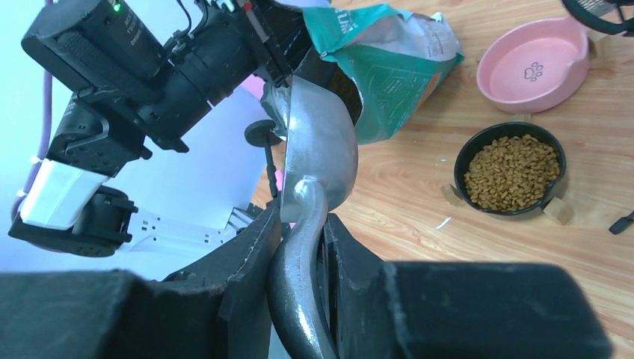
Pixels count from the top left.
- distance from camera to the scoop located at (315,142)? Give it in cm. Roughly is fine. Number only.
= 16
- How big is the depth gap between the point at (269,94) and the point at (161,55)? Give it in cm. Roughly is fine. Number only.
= 12
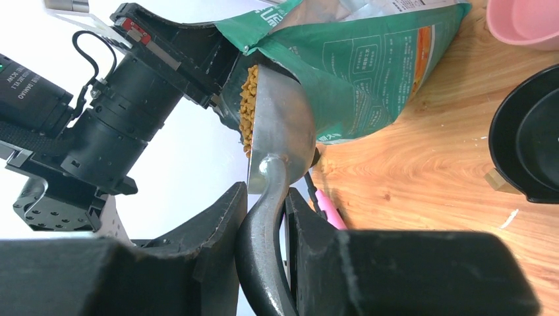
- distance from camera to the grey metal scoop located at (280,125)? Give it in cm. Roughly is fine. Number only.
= 16
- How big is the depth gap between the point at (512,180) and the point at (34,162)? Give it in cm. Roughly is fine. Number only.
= 6
